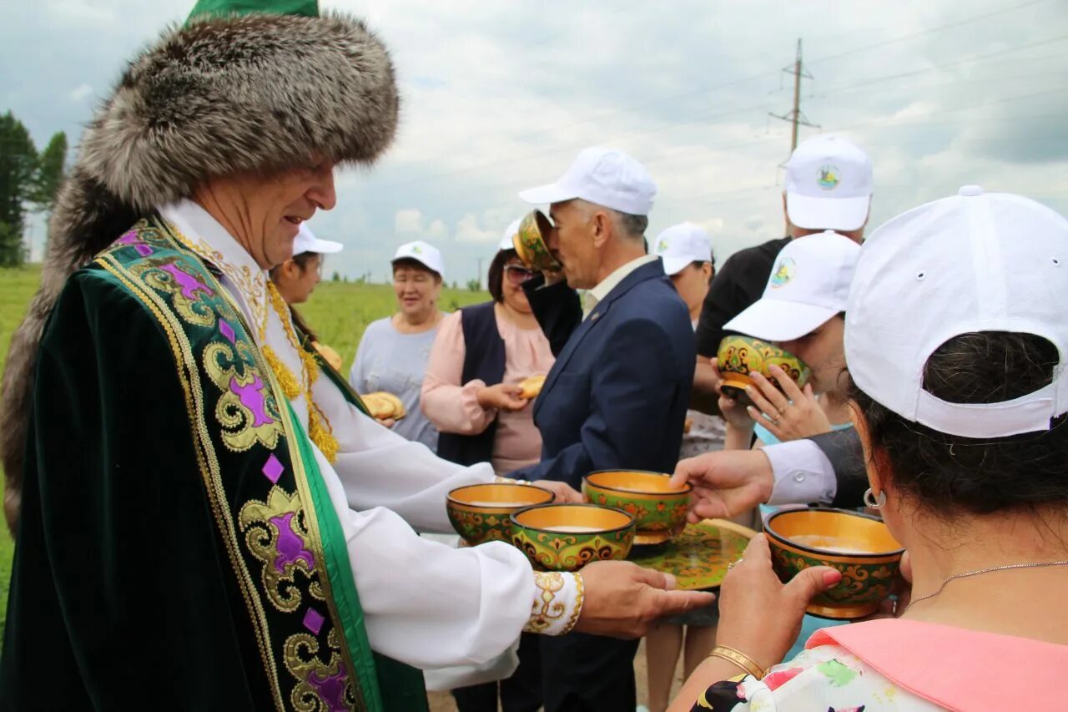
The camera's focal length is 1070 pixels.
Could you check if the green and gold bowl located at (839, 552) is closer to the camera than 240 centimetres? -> yes
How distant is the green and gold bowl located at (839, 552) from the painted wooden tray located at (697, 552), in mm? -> 332
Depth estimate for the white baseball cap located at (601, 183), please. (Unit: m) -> 2.026
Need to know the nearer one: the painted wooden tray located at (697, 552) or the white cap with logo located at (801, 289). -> painted wooden tray
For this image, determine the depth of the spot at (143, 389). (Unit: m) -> 1.159
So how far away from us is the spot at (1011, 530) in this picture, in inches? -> 36.4
